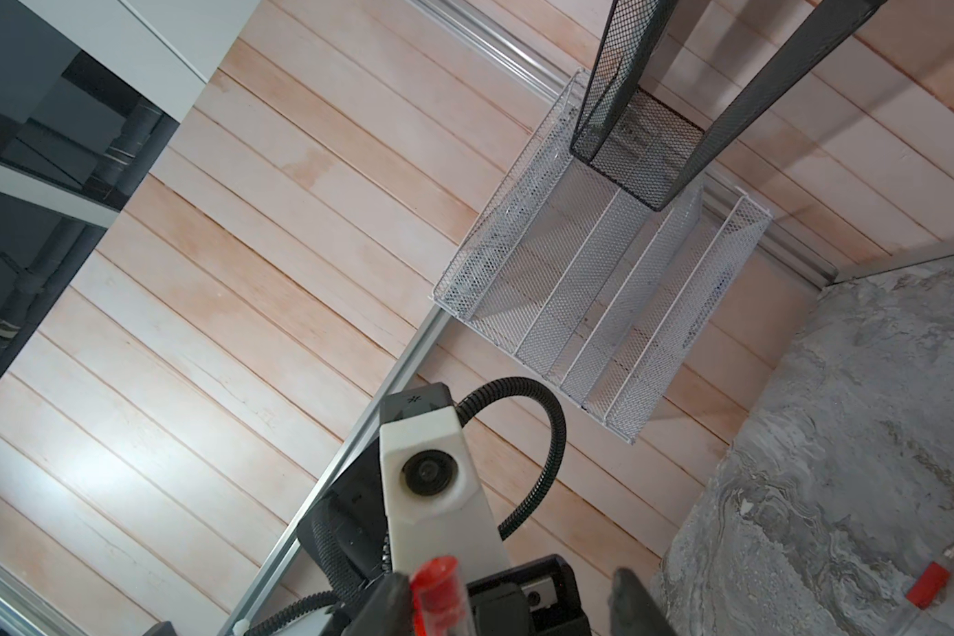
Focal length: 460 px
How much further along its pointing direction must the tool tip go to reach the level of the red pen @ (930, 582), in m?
It's 0.144 meters.
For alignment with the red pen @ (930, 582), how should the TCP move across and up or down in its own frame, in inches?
To line the gripper up with the red pen @ (930, 582) in its own frame, it should move 10.9 inches right and 7.3 inches down.
